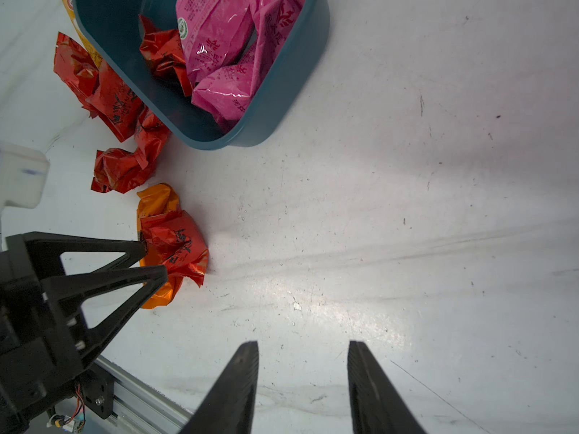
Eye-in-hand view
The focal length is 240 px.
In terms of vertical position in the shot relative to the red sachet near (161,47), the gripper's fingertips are further down.
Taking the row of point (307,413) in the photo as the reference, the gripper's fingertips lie above it.
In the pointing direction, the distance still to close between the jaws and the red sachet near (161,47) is 20.6 centimetres.
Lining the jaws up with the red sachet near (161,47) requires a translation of 13.7 centimetres to the left and 11.9 centimetres up.
